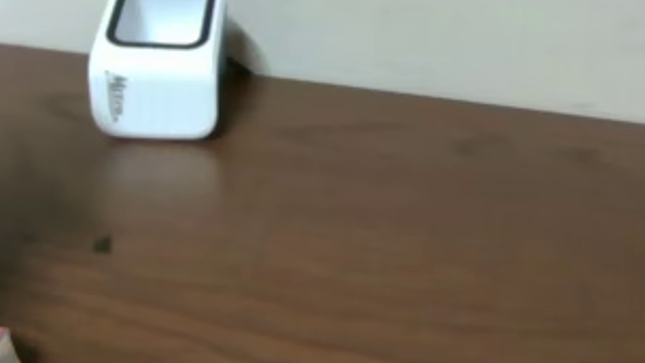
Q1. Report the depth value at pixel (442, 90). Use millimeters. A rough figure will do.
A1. 584 mm

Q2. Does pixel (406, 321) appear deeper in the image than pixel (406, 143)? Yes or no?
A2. no

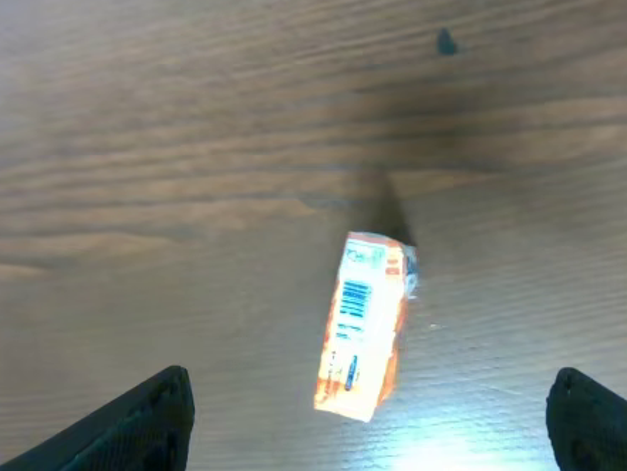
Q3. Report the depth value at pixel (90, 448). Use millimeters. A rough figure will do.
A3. 70 mm

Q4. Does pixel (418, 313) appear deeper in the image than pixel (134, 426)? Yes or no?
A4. yes

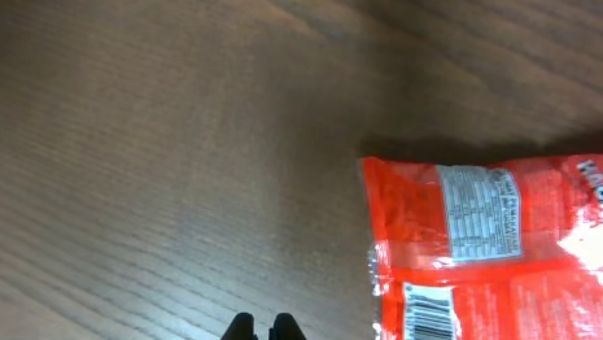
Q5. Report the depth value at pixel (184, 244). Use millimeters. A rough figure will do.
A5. 205 mm

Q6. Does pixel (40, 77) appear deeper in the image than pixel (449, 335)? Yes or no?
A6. yes

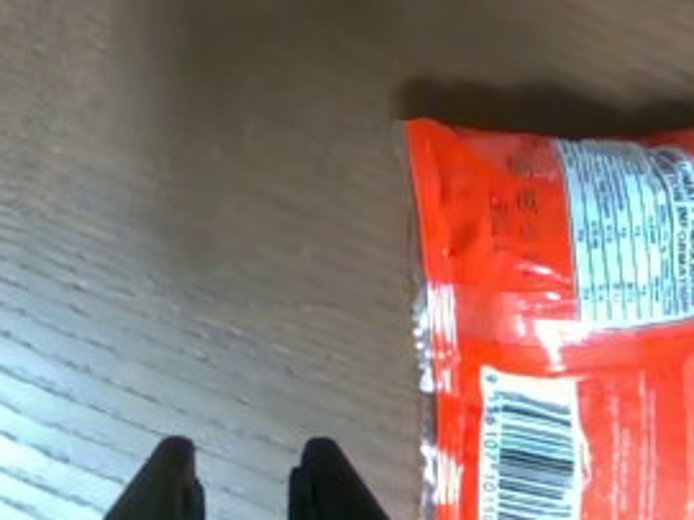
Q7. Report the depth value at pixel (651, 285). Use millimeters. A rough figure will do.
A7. 192 mm

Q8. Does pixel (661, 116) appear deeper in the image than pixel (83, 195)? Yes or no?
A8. yes

